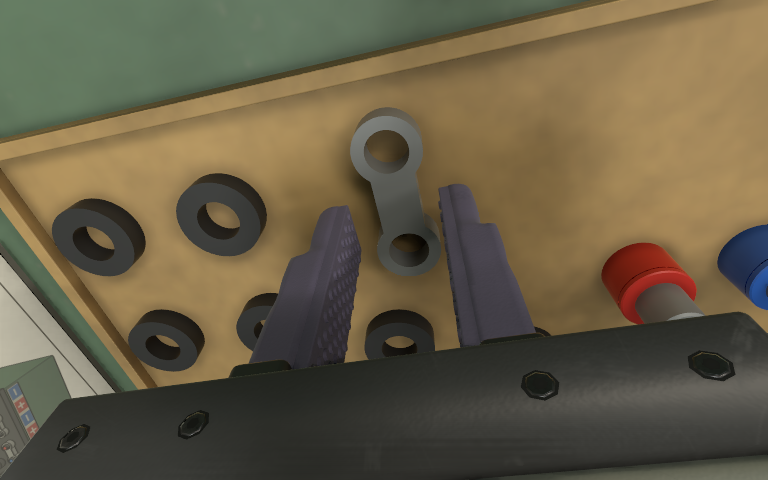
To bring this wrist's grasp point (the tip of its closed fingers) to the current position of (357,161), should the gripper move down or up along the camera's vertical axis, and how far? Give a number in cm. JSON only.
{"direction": "up", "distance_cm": 2.0}

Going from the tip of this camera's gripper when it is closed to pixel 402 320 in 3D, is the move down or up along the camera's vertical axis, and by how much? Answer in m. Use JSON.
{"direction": "down", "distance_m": 0.043}

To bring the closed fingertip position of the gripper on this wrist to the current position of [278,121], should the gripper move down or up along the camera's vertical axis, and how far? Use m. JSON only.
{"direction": "up", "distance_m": 0.036}

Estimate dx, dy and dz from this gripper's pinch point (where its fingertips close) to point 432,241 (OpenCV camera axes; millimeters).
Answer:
(14, 8, 13)

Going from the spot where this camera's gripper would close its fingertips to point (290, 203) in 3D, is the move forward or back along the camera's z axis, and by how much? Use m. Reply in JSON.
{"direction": "forward", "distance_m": 0.020}

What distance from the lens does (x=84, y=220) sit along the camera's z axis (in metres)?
0.17

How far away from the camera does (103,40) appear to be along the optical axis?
0.15 metres

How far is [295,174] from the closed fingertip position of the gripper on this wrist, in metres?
0.04

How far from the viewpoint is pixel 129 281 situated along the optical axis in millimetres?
197

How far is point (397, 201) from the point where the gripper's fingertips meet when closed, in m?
0.009

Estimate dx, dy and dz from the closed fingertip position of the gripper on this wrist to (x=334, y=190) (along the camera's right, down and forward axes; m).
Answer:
(-0.024, -0.012, 0.016)

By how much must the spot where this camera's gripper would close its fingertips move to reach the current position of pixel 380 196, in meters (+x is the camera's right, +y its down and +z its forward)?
(-0.006, -0.009, 0.004)

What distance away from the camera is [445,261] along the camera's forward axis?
18.3 cm

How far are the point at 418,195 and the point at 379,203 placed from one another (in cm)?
1.5

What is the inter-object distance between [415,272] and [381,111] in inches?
2.54

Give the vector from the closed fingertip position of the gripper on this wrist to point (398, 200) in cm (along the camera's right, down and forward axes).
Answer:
(0.0, -0.7, 0.5)

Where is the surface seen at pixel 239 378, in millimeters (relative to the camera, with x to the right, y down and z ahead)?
(-24, 23, 70)

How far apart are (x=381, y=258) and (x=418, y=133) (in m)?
0.05

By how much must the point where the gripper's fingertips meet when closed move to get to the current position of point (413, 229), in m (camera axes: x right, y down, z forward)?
(0.006, 0.003, 0.011)

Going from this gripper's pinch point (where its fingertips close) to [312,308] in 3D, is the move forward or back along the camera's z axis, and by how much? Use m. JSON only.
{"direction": "back", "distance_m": 0.049}
